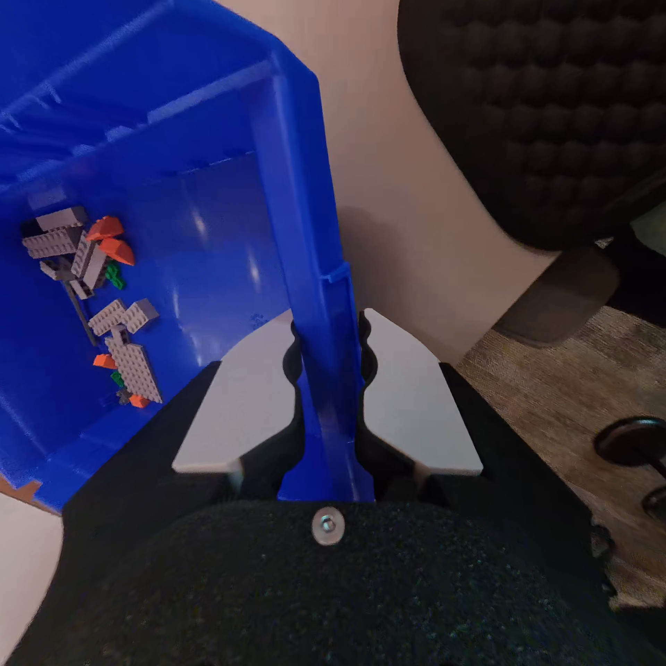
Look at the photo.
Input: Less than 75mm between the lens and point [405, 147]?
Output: No
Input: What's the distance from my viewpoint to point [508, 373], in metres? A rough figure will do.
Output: The camera is 1.02m from point [508, 373].
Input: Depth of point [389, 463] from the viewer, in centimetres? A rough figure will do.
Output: Somewhere near 7cm.
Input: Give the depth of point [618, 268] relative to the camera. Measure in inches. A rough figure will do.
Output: It's about 10in away.
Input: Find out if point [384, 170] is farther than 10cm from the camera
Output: Yes
